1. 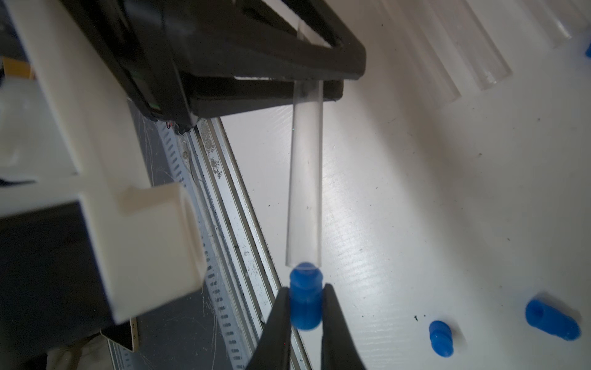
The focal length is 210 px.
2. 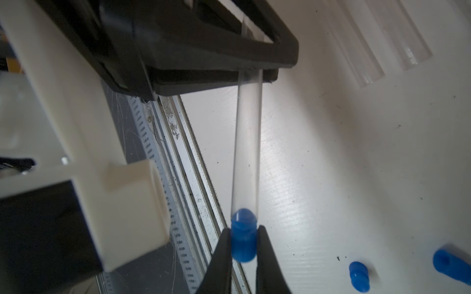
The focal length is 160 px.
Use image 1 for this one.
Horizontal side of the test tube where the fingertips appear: left
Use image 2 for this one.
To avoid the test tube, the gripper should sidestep left.
